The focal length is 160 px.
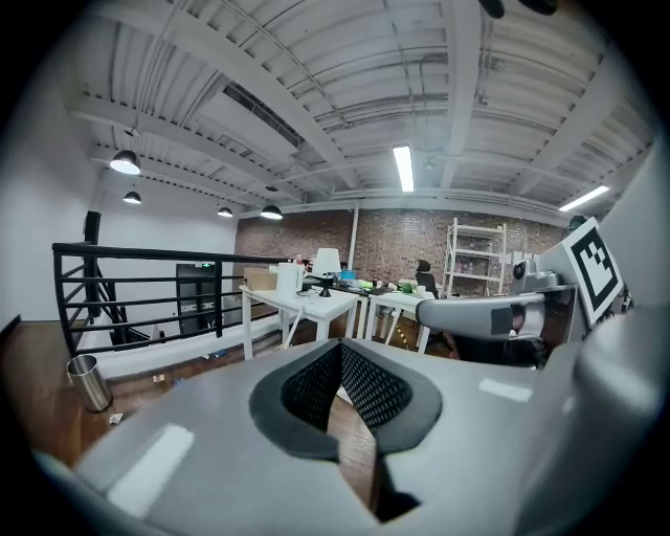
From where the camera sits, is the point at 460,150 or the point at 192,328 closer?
the point at 460,150

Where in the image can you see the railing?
(158, 252)

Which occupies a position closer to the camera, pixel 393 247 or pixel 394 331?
pixel 394 331

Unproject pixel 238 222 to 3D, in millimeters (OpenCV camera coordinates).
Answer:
(-4175, -1697, 6150)

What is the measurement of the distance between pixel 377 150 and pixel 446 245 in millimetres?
2312

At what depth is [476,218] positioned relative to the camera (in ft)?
8.501

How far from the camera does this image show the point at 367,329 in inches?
55.20

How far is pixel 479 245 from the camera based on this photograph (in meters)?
2.518

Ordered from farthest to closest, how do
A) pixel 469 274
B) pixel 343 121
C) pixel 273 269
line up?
pixel 469 274 → pixel 343 121 → pixel 273 269

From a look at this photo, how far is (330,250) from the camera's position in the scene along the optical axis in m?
1.112

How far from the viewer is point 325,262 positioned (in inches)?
43.21

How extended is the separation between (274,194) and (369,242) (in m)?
3.493

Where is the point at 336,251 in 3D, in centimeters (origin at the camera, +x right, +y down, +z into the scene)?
(1.4, -7.1, 113.9)

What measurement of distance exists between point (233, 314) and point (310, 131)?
6.673m

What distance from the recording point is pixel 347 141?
220.2cm

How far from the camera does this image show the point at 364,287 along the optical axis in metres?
1.718

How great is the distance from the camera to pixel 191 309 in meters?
4.818

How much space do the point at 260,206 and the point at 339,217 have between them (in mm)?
3172
